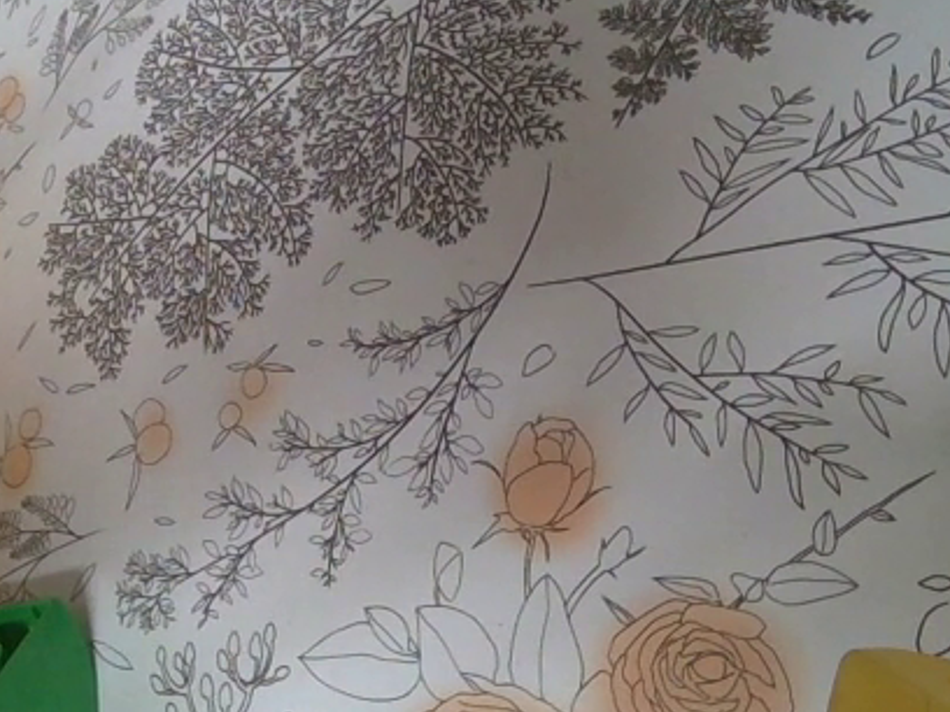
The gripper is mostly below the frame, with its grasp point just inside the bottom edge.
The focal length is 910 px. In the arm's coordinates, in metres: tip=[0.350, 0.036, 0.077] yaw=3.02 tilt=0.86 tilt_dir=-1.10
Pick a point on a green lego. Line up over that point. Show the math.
Green lego: at (10, 678)
Spot straight below the gripper: (599, 652)
Error right in the image ≈ -0.117 m
Error up in the image ≈ -0.006 m
Image right, in the arm's axes = (cos(yaw), sin(yaw)) = (cos(3.02), sin(3.02)) = (-0.993, 0.121)
Image up, in the arm's axes = (-sin(yaw), cos(yaw)) = (-0.121, -0.993)
Move = error right * image right + error up * image up = -0.117 * (-0.993, 0.121) + (-0.006) * (-0.121, -0.993) = (0.117, -0.008) m
New position = tip + move = (0.350, 0.036) + (0.117, -0.008) = (0.467, 0.028) m
Length of the move = sqrt(0.117^2 + (-0.008)^2) = 0.117 m
Lined up already (within 0.02 m)? 0.117 >= 0.02, so no
